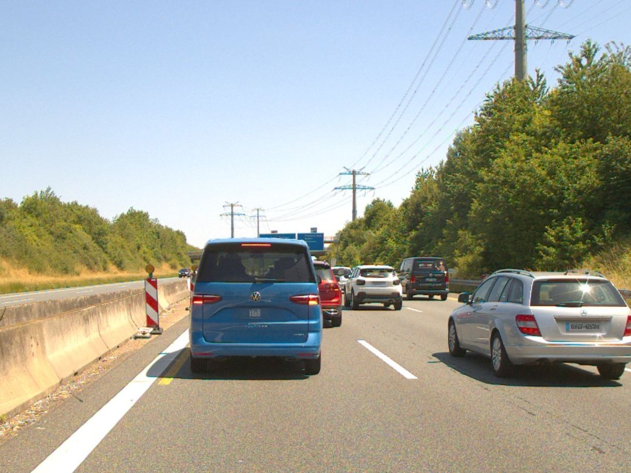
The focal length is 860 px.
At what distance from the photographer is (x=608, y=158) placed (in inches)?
1832

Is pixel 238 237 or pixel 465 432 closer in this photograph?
pixel 465 432

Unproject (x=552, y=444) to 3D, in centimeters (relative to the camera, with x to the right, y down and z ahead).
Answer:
(204, 171, 747)

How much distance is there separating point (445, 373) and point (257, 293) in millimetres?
2939

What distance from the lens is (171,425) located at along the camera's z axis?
26.3 feet

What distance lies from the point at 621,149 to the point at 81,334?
3908cm

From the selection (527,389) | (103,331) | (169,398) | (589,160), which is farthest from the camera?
(589,160)

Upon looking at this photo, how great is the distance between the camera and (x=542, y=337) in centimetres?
1126

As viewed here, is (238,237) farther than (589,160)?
No

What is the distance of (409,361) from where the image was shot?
13900 millimetres

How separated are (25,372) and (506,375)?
6.44 metres

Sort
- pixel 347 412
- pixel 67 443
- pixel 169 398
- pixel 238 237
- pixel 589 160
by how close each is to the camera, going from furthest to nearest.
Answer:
pixel 589 160 → pixel 238 237 → pixel 169 398 → pixel 347 412 → pixel 67 443

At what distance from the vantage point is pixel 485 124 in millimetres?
70758

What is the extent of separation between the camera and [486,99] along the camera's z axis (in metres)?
72.5

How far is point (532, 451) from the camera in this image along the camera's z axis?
7.11 metres

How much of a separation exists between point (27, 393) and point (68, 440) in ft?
6.32

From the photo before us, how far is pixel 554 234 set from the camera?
4714 centimetres

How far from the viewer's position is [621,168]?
45.7 metres

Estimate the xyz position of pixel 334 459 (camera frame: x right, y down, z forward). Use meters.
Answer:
(0.15, 1.68, 6.76)

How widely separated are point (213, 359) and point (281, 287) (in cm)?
155

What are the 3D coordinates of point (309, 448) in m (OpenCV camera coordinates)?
(-0.05, 1.72, 7.28)

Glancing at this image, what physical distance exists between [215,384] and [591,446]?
514 cm

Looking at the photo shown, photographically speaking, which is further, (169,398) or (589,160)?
(589,160)
